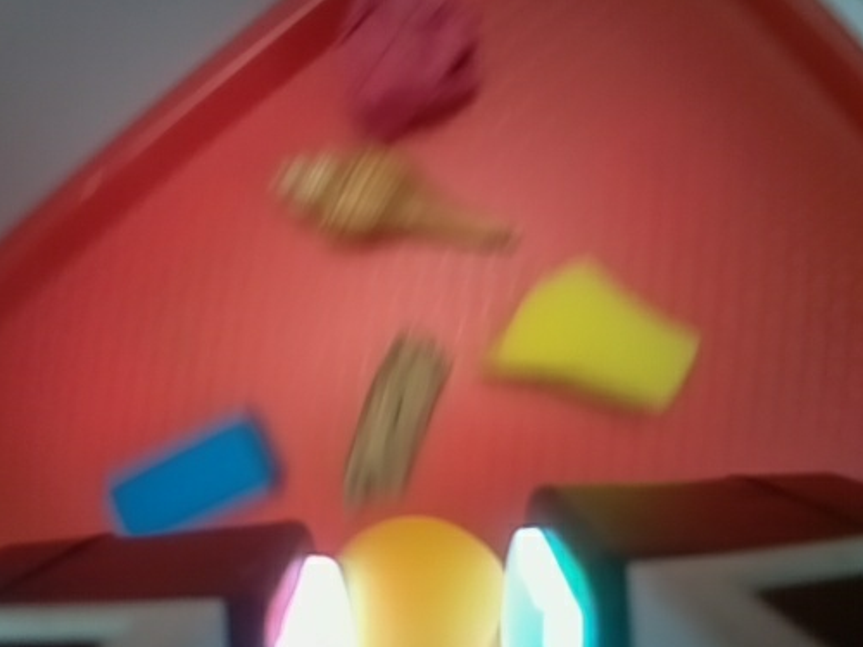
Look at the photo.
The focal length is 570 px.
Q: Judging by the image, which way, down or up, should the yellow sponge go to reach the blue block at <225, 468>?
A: down
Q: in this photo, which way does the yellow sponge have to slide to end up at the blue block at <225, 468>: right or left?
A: left
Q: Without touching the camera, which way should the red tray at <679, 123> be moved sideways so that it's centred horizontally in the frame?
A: left
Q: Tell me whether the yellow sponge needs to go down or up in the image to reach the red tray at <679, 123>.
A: up
